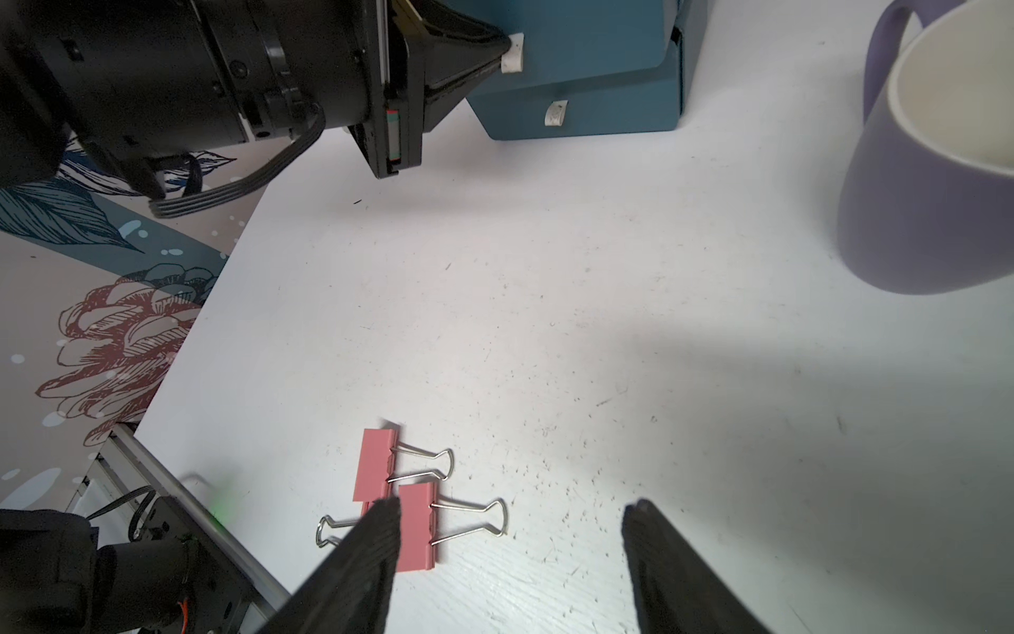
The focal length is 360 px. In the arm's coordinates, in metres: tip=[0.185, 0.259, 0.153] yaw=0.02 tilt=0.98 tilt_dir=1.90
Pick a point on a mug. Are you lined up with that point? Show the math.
Mug: at (927, 192)
Going straight down, the gripper lands at: (609, 506)
Error right in the image ≈ 0.144 m
Error up in the image ≈ 0.101 m
Image right, in the arm's axes = (cos(yaw), sin(yaw)) = (cos(0.02), sin(0.02)) = (1.000, 0.020)
Image up, in the arm's axes = (-sin(yaw), cos(yaw)) = (-0.020, 1.000)
Move = error right · image right + error up · image up = 0.144 · (1.000, 0.020) + 0.101 · (-0.020, 1.000) = (0.142, 0.104) m
Target = tip + move = (0.185, 0.259) + (0.142, 0.104) = (0.327, 0.363) m
Distance to move = √(0.142² + 0.104²) = 0.176 m
Lined up (within 0.02 m)? 0.176 ≥ 0.02, so no
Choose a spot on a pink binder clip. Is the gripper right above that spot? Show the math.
Pink binder clip: at (420, 505)
Going straight down, the gripper lands at: (609, 506)
Error right in the image ≈ -0.131 m
Error up in the image ≈ -0.001 m
Image right, in the arm's axes = (cos(yaw), sin(yaw)) = (cos(0.02), sin(0.02)) = (1.000, 0.020)
Image up, in the arm's axes = (-sin(yaw), cos(yaw)) = (-0.020, 1.000)
Move = error right · image right + error up · image up = -0.131 · (1.000, 0.020) + (-0.001) · (-0.020, 1.000) = (-0.131, -0.004) m
Target = tip + move = (0.185, 0.259) + (-0.131, -0.004) = (0.054, 0.255) m
Distance to move = √((-0.131)² + (-0.004)²) = 0.131 m
Lined up (within 0.02 m)? 0.131 ≥ 0.02, so no
